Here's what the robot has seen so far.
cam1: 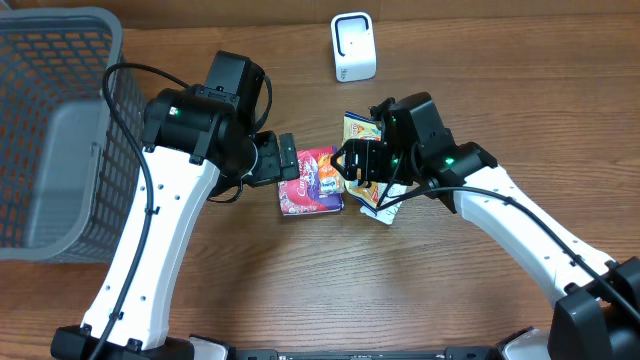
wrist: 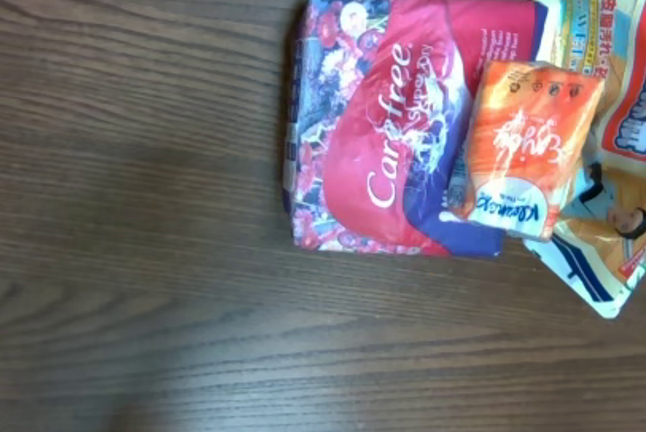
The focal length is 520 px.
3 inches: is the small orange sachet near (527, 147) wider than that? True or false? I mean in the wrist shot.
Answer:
false
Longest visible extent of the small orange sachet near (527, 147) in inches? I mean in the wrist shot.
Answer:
about 2.9 inches
